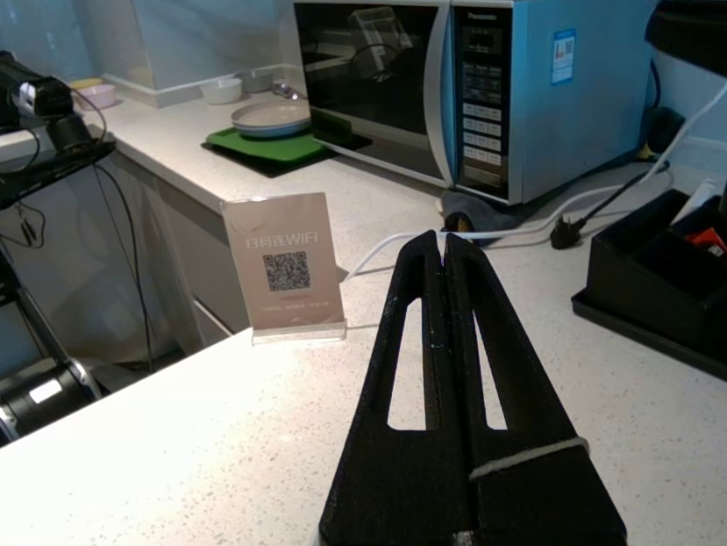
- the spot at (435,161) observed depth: 83.4 centimetres
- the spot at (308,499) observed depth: 43.9 centimetres
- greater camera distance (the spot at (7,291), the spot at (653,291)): the spot at (7,291)
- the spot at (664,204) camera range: 61.0 centimetres
